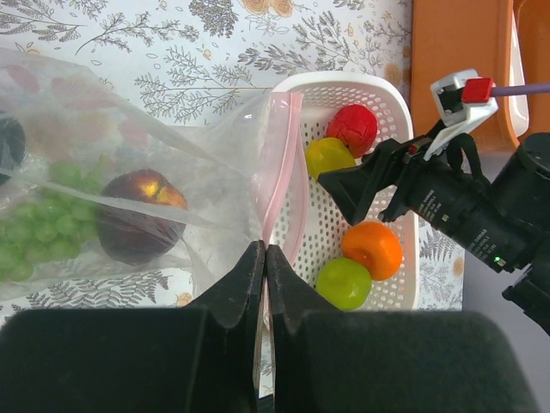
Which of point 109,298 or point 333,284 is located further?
point 333,284

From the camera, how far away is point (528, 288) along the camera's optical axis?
260 millimetres

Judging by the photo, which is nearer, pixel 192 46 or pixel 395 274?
pixel 192 46

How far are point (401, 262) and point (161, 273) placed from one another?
0.332 meters

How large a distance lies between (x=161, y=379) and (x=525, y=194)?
0.975 ft

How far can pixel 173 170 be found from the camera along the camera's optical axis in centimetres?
35.3

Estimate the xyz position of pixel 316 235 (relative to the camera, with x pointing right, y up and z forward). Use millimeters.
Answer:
(69, -36, 482)

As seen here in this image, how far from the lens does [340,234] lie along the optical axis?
504 mm

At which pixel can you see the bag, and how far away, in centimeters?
(129, 129), 34.2 centimeters

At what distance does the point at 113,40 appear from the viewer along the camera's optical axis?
334mm

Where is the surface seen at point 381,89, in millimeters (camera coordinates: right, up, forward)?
(140, 148, 415)

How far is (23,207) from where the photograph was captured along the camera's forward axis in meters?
0.292

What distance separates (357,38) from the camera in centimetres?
50.2

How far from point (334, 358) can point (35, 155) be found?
0.353m

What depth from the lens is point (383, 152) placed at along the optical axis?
300 millimetres

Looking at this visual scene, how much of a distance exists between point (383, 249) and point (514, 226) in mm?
189

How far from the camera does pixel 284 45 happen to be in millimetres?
437

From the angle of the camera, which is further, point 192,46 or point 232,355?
point 192,46

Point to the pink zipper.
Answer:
[284,163]

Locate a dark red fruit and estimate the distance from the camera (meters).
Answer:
(137, 219), 0.334 meters
